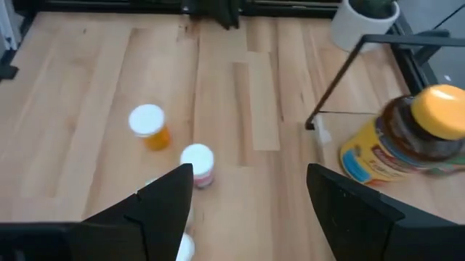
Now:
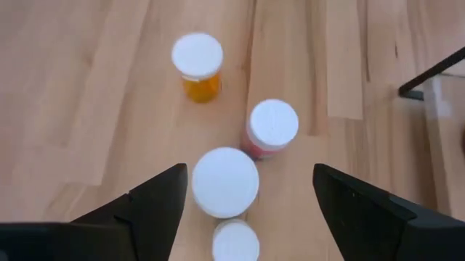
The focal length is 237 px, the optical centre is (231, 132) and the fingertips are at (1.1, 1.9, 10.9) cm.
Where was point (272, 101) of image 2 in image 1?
[198, 145]
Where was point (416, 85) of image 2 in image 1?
[311, 120]
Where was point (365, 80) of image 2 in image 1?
[279, 121]
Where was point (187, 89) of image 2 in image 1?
[144, 142]
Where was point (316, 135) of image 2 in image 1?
[244, 166]
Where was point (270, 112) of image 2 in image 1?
[199, 153]
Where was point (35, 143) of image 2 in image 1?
[28, 196]
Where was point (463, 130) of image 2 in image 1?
[339, 150]
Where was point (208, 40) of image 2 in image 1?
[153, 108]
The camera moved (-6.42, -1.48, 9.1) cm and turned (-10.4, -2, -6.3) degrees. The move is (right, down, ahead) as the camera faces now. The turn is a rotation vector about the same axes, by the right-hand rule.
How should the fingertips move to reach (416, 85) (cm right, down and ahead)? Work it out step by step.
Same point in image 1: (311, 120)
Lens distortion: small
Corrected for the turn = (311, 120) rotated by (10.4, 2, 6.3) degrees = (326, 85)
Parallax in x = 326 - 416 = -90 px
Pixels from centre = 326 - 231 = 95 px
Depth = (focal length * move right - pixels from centre * move ahead) / parallax = (237 * (-6.42) - 95 * 9.1) / (-90) = (-1521.54 - 864.5) / (-90) = -2386.04 / (-90) = 26.5 cm
Right of the camera ~ 21.0 cm
Down from the camera ~ -5.3 cm
Offset = (right, down, depth) - fingertips = (21.0, -5.3, 26.5) - (1.1, 1.9, 10.9) = (19.9, -7.2, 15.6) cm
Would closing now pinch that exact spot? no
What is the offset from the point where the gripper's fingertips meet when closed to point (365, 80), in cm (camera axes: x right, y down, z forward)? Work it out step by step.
Same point in image 1: (279, 121)
Lens distortion: small
Corrected for the turn = (279, 121) rotated by (10.4, 2, 6.3) degrees = (292, 83)
Parallax in x = 292 - 365 = -73 px
Pixels from centre = 292 - 231 = 61 px
Depth = (focal length * move right - pixels from centre * move ahead) / parallax = (237 * (-6.42) - 61 * 9.1) / (-73) = (-1521.54 - 555.1) / (-73) = -2076.64 / (-73) = 28.4 cm
Right of the camera = (x - centre x) * depth / focal length = (365 - 231) * 28.4 / 237 = 16.1 cm
Down from the camera = (y - centre y) * depth / focal length = (80 - 132) * 28.4 / 237 = -6.2 cm
Offset = (right, down, depth) - fingertips = (16.1, -6.2, 28.4) - (1.1, 1.9, 10.9) = (15.0, -8.1, 17.5) cm
Would closing now pinch that exact spot? no
